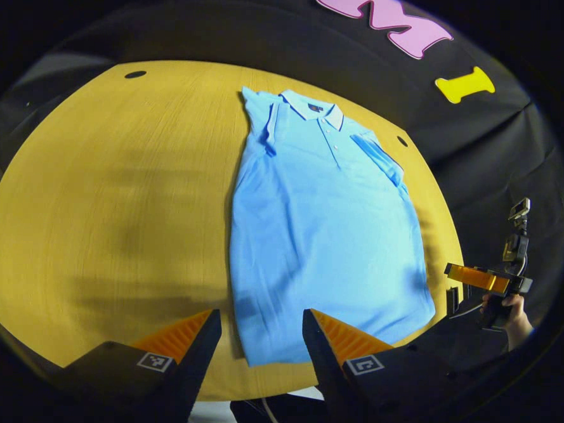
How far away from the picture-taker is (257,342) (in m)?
0.14

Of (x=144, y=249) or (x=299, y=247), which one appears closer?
(x=144, y=249)

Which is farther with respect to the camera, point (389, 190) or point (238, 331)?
point (389, 190)

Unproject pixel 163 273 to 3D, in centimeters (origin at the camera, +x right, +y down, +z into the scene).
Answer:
(-10.0, 5.8, 14.5)

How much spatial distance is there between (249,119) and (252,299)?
29.2 centimetres

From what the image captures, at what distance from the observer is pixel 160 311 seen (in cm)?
12.9

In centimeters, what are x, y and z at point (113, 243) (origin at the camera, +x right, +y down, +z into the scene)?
(-15.3, 3.0, 13.7)

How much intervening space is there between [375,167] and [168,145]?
381mm

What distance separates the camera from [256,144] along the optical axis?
0.26 m

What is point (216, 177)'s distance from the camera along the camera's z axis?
21.7 centimetres

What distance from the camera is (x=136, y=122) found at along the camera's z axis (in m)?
0.22

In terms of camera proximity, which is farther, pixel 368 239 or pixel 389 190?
pixel 389 190

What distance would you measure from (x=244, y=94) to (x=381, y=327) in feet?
1.60

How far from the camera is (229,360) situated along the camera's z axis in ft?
0.43

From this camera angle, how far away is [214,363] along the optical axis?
12.3cm

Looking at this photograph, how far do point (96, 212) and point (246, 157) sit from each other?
186mm

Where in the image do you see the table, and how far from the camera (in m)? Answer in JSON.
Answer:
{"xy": [114, 212], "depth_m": 0.151}

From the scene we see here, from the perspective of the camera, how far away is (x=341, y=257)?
233mm
